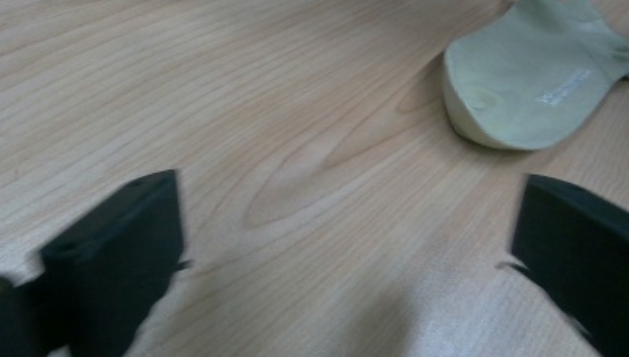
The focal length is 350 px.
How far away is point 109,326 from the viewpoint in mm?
61

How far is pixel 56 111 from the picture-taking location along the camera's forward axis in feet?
0.429

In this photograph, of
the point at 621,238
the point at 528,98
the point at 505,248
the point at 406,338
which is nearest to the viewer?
the point at 621,238

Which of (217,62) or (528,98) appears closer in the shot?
(217,62)

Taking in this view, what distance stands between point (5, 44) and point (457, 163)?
194 millimetres

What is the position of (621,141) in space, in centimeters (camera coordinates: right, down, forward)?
(16.1, -2.0, 18.4)

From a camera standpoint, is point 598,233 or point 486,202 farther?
point 486,202

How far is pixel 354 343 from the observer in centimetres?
10.7

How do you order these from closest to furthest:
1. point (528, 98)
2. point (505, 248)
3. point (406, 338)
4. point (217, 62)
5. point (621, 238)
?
1. point (621, 238)
2. point (406, 338)
3. point (505, 248)
4. point (217, 62)
5. point (528, 98)

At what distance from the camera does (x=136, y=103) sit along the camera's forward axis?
13.9cm

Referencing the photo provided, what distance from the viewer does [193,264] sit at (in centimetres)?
11.1

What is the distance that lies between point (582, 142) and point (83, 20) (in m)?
0.247

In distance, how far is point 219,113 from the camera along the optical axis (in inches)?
5.69

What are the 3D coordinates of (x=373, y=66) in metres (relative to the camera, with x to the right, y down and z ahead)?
(0.030, -0.057, 0.179)

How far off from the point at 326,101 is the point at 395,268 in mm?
78

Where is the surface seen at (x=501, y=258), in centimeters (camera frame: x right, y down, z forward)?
(7.0, 3.0, 13.3)

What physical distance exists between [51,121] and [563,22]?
285 mm

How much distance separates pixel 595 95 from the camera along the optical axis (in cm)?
18.8

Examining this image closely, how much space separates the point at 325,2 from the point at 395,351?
0.182 m

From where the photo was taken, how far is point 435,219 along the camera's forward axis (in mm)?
137

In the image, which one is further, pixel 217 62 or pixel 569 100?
pixel 569 100

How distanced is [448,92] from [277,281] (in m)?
0.113

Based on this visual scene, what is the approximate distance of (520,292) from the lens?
0.415ft
